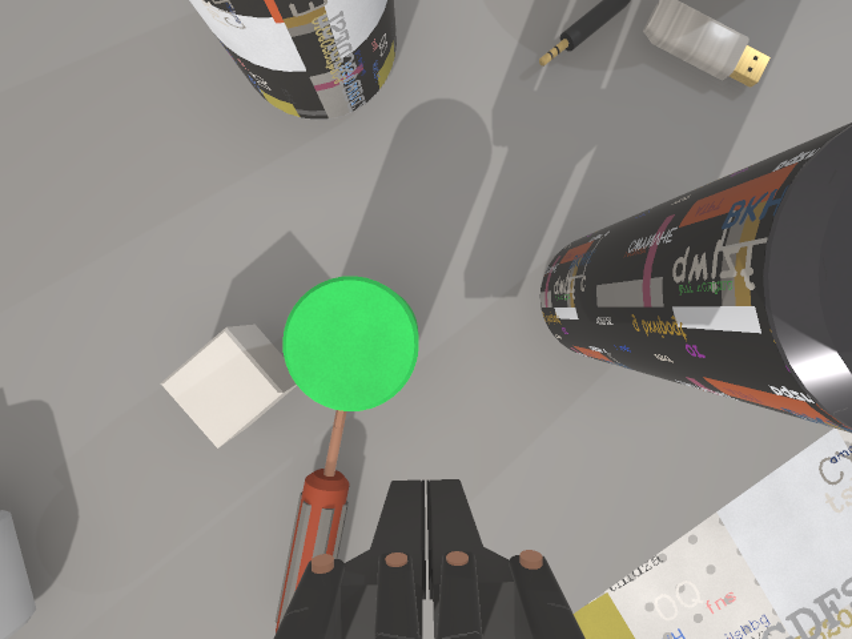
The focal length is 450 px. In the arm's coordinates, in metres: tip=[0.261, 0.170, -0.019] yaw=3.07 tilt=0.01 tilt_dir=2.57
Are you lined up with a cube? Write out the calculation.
Cube: pixel (230, 382)
Where the gripper would land: (423, 445)
Error right in the picture ≈ -0.070 m
Error up in the picture ≈ 0.034 m
Picture right, in the arm's axes = (cos(yaw), sin(yaw)) = (cos(3.07), sin(3.07)) = (-0.997, 0.072)
Picture up, in the arm's axes = (-sin(yaw), cos(yaw)) = (-0.072, -0.997)
Move = error right × picture right + error up × picture up = -0.070 × (-0.997, 0.072) + 0.034 × (-0.072, -0.997) = (0.067, -0.039) m
Goal = tip + move = (0.261, 0.170) + (0.067, -0.039) = (0.328, 0.131) m
Distance to move = √(0.067² + (-0.039)²) = 0.078 m
Lined up (within 0.02 m)? 0.078 ≥ 0.02, so no
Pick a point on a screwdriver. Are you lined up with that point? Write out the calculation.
Screwdriver: pixel (317, 518)
Where the gripper would land: (423, 445)
Error right in the picture ≈ -0.043 m
Error up in the picture ≈ -0.022 m
Picture right, in the arm's axes = (cos(yaw), sin(yaw)) = (cos(3.07), sin(3.07)) = (-0.997, 0.072)
Picture up, in the arm's axes = (-sin(yaw), cos(yaw)) = (-0.072, -0.997)
Move = error right × picture right + error up × picture up = -0.043 × (-0.997, 0.072) + (-0.022) × (-0.072, -0.997) = (0.044, 0.019) m
Goal = tip + move = (0.261, 0.170) + (0.044, 0.019) = (0.305, 0.189) m
Distance to move = √(0.044² + 0.019²) = 0.048 m
Lined up (within 0.02 m)? 0.048 ≥ 0.02, so no
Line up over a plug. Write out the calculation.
Plug: pixel (585, 27)
Where the gripper would land: (423, 445)
Error right in the picture ≈ 0.071 m
Error up in the picture ≈ 0.175 m
Picture right, in the arm's axes = (cos(yaw), sin(yaw)) = (cos(3.07), sin(3.07)) = (-0.997, 0.072)
Picture up, in the arm's axes = (-sin(yaw), cos(yaw)) = (-0.072, -0.997)
Move = error right × picture right + error up × picture up = 0.071 × (-0.997, 0.072) + 0.175 × (-0.072, -0.997) = (-0.083, -0.169) m
Goal = tip + move = (0.261, 0.170) + (-0.083, -0.169) = (0.178, 0.001) m
Distance to move = √((-0.083)² + (-0.169)²) = 0.188 m
Lined up already (within 0.02 m)? 0.188 ≥ 0.02, so no
